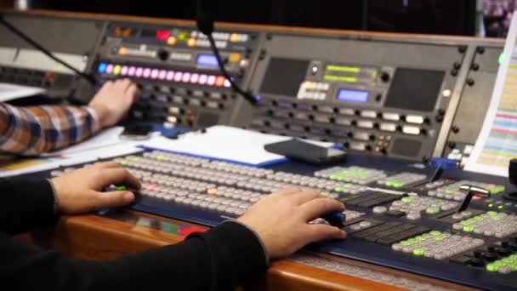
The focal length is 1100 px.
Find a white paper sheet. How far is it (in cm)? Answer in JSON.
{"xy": [224, 145], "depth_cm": 187.7}
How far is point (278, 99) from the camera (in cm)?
203.4
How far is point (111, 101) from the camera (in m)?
2.13
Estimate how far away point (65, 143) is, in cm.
194.5
